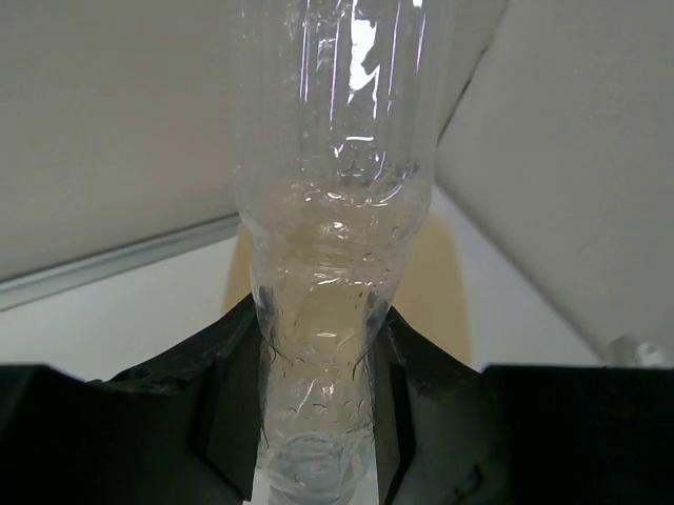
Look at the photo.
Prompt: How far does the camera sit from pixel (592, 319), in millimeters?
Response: 702 mm.

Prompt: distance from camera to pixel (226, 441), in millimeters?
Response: 88 mm.

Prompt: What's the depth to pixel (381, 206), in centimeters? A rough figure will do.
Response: 18 cm.

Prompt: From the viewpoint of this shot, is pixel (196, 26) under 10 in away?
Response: No.

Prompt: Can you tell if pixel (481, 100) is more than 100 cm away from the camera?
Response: No.

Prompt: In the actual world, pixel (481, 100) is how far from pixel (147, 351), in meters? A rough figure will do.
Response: 0.69 m.

